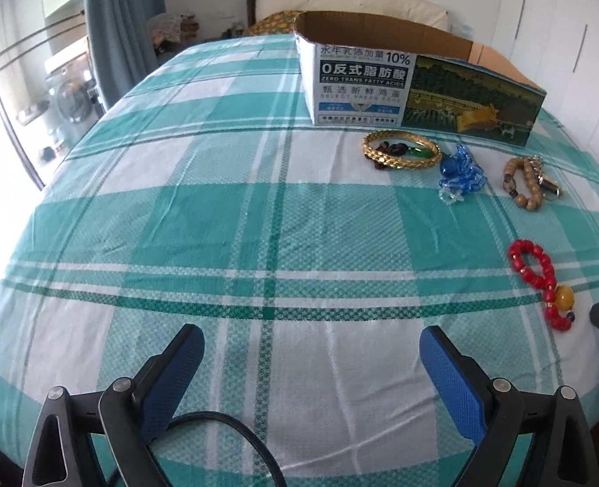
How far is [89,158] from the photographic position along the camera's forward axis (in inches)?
8.84

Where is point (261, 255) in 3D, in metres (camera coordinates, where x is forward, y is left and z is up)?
(0.146, 0.021, -0.006)

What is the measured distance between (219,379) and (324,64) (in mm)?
225

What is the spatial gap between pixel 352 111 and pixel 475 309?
18.9 centimetres

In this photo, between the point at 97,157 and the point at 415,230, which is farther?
the point at 97,157

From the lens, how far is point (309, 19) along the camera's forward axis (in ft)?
0.904

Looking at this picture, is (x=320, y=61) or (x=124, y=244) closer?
(x=124, y=244)

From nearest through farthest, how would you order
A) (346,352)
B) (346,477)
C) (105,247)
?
(346,477) → (346,352) → (105,247)

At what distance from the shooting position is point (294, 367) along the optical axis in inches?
4.32

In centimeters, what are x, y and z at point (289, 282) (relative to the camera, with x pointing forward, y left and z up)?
(13.5, 0.5, -2.0)

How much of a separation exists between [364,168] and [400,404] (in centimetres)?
15.8

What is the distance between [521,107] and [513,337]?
24.8 centimetres

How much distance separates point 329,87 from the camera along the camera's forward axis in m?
0.200

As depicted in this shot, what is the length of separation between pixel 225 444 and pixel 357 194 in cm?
16.1

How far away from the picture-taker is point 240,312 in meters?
0.126

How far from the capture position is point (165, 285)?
0.134m

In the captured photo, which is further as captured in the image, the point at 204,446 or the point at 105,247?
the point at 105,247

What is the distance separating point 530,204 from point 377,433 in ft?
0.695

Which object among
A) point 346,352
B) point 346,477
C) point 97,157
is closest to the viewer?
point 346,477

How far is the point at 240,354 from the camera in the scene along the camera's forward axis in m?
0.113

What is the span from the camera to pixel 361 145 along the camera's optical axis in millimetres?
211

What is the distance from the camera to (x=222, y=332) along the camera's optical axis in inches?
4.70

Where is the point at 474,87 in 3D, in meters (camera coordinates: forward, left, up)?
(0.183, -0.163, 0.149)
